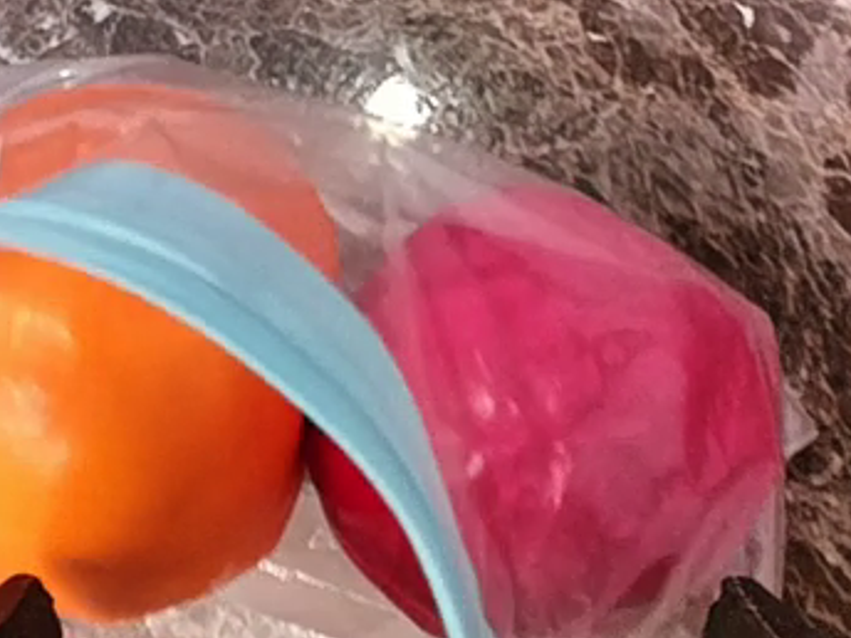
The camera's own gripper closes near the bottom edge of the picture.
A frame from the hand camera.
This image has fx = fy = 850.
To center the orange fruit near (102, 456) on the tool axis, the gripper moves 3 cm left and 2 cm up.
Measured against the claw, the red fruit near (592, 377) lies right.
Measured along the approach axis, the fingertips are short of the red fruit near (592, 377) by 2 cm.
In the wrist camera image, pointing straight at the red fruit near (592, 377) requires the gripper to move up.
